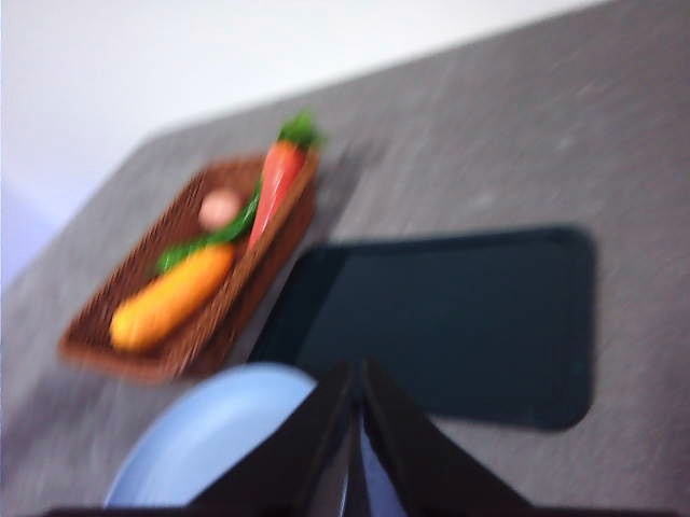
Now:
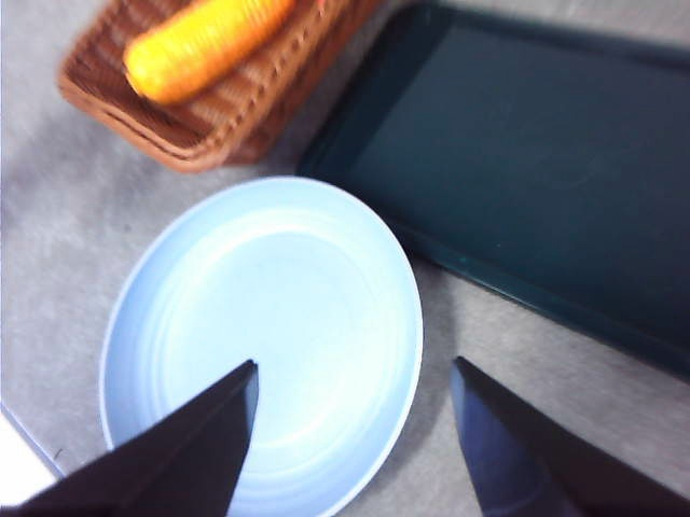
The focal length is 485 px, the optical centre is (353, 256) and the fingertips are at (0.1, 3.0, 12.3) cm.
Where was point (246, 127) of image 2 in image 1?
[198, 342]
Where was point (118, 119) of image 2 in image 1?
[104, 367]
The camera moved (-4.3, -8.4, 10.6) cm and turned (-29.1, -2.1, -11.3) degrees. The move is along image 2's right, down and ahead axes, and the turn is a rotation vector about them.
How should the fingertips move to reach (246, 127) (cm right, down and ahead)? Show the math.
In image 1: (198, 342)
Lens distortion: small
Without the rotation = (198, 342) rotated by (29.1, 2.1, 11.3) degrees = (220, 58)
Shift in y = 58 − 127 = -69 px
Pixels from centre = 58 − 256 = -198 px
Depth = (focal length × move down − pixels from centre × move ahead) ÷ shift = (485 × (-8.4) − (-198) × 10.6) ÷ (-69) = (-4074 − (-2098.8)) ÷ (-69) = -1975.2 ÷ (-69) = 28.6 cm
Right of the camera = (x − centre x) × depth ÷ focal length = (246 − 353) × 28.6 ÷ 485 = -6.3 cm
Down from the camera = (y − centre y) × depth ÷ focal length = (127 − 256) × 28.6 ÷ 485 = -7.6 cm
Offset = (right, down, depth) − fingertips = (-6.3, -7.6, 28.6) − (0.1, 3.0, 12.3) = (-6.4, -10.6, 16.3) cm
Between the fingers? no
